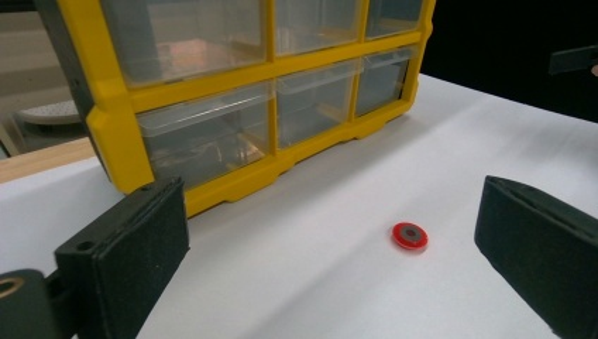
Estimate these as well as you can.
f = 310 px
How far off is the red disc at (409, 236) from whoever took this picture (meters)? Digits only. 0.255
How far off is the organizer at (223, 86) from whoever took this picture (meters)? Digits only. 0.237
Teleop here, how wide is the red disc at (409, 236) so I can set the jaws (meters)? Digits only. 0.029
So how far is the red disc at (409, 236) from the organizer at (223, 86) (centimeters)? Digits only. 19.4
